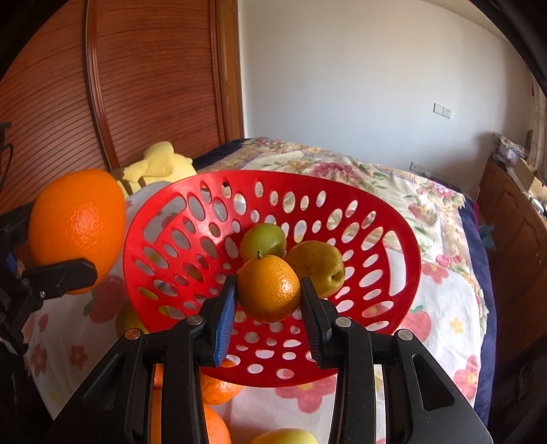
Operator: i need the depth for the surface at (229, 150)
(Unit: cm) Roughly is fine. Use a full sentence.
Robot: Measured from the camera, the surface at (229, 150) is 118 cm away.
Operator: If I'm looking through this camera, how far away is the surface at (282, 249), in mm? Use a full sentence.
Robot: The surface at (282, 249) appears at a camera distance of 242 mm.
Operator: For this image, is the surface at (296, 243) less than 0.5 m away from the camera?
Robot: Yes
